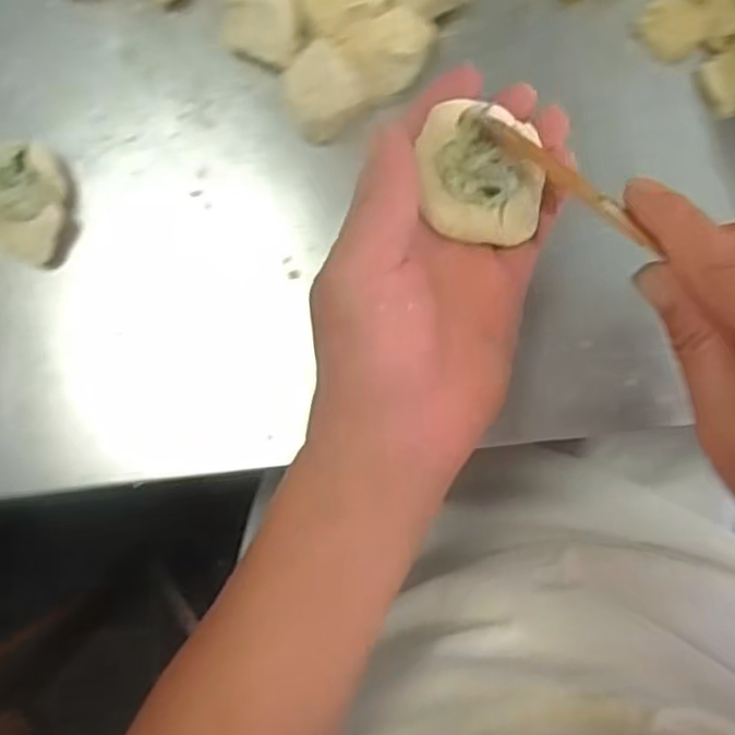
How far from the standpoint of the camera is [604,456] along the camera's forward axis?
50.5 centimetres

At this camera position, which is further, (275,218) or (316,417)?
(275,218)

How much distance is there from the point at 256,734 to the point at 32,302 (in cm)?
25.6

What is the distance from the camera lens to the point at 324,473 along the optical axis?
0.941ft

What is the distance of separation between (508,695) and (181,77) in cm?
36.4

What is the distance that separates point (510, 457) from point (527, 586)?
100mm

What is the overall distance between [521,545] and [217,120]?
298 millimetres

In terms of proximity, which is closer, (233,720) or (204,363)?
(233,720)

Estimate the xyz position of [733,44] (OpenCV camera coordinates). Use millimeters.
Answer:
(182, -161, 406)

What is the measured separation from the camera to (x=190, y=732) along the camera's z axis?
300 millimetres

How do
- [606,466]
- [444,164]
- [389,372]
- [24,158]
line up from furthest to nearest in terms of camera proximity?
[606,466] > [24,158] > [444,164] > [389,372]

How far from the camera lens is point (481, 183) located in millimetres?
313

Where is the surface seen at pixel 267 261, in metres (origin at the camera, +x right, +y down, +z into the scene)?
(-0.056, -0.059, 0.428)

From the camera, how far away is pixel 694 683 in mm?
420

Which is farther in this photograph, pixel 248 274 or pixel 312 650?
pixel 248 274

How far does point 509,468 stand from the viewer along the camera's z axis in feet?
1.69

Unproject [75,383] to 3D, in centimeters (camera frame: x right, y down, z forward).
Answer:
(-16.2, 0.9, 41.7)

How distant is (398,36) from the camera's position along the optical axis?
1.279 ft

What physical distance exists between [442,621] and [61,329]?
0.877 feet

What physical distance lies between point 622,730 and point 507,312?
20.9cm

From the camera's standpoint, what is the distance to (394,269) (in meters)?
0.28

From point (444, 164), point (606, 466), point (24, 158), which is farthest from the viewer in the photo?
point (606, 466)

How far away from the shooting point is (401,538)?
294 mm
